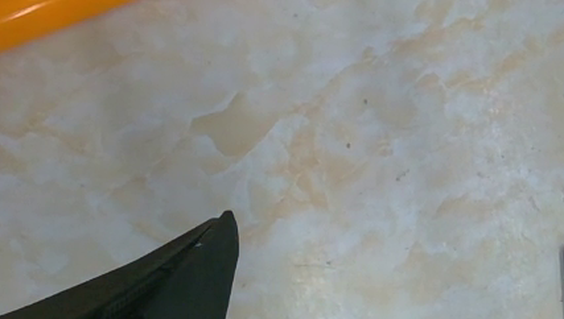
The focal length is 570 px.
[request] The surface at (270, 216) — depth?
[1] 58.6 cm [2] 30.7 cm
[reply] 2
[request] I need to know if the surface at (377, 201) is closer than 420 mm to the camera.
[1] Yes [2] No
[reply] 1
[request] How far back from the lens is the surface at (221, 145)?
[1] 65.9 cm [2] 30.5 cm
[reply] 2
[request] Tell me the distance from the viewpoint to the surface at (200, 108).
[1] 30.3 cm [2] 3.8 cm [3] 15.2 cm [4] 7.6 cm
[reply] 1
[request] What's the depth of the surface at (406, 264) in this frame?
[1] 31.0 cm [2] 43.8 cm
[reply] 1
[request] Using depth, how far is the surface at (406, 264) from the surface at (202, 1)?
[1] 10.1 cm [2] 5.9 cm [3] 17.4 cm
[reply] 3
